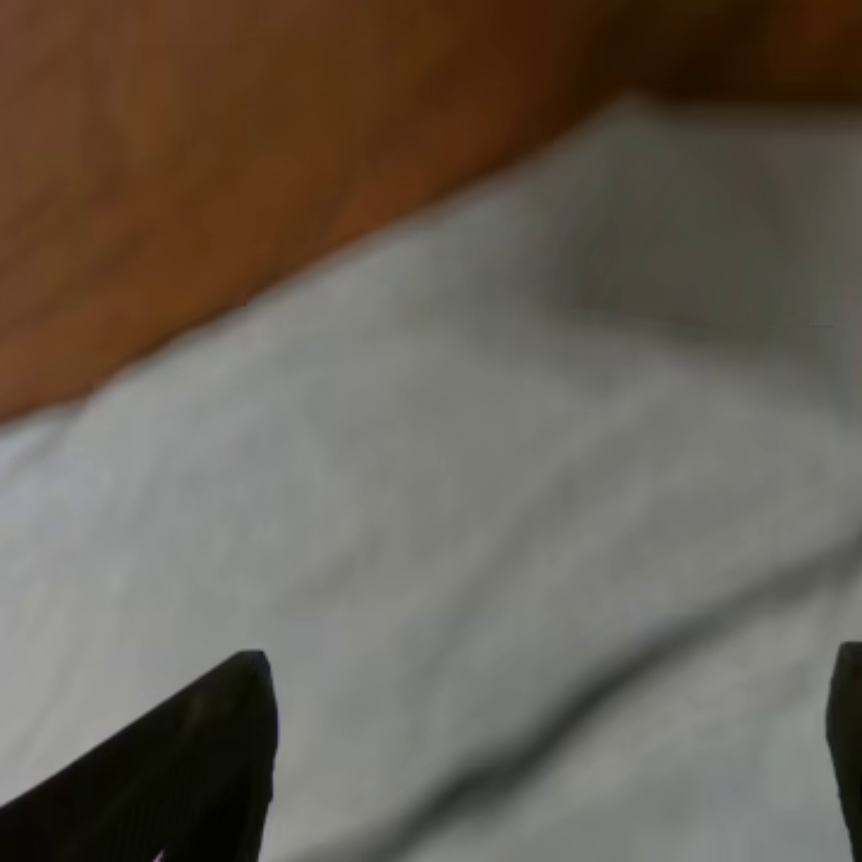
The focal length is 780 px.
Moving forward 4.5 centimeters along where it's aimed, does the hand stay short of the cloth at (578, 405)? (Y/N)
Y

